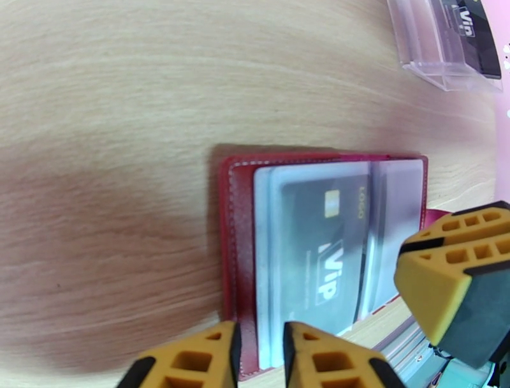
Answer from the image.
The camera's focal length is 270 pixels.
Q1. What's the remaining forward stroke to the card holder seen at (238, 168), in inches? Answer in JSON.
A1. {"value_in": 1.1}

